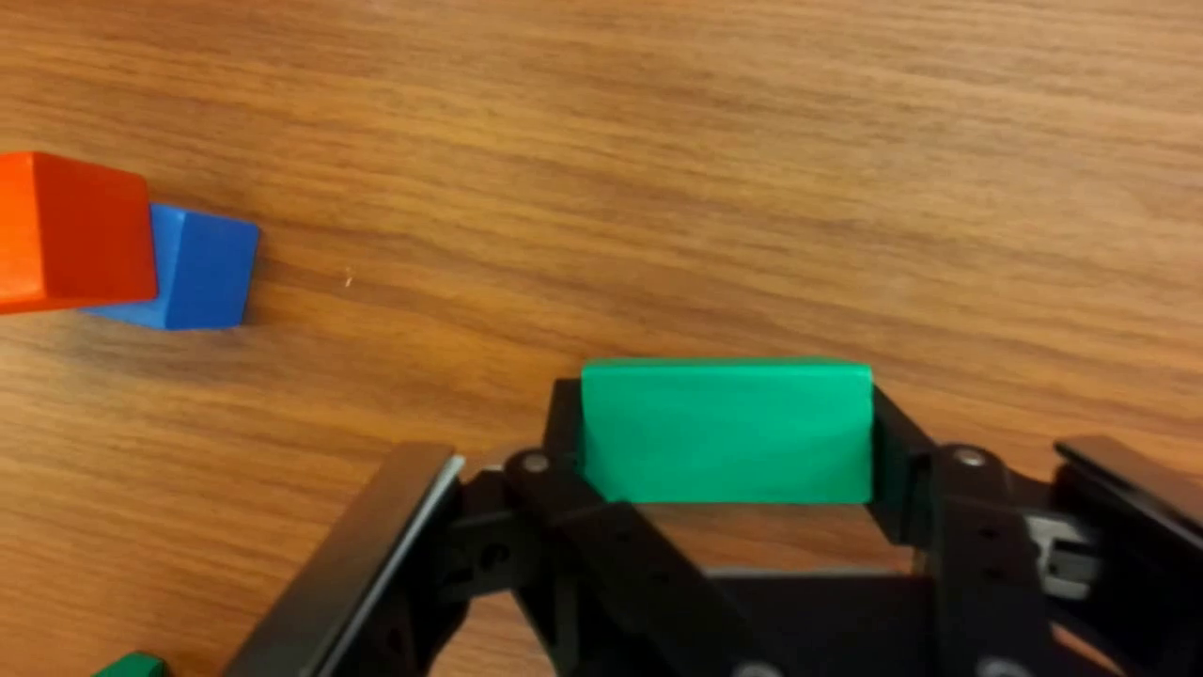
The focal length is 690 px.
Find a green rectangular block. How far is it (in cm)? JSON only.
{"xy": [723, 422], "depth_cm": 15.2}
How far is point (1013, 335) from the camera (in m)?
0.17
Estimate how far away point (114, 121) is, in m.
0.20
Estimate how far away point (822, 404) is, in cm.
14.9
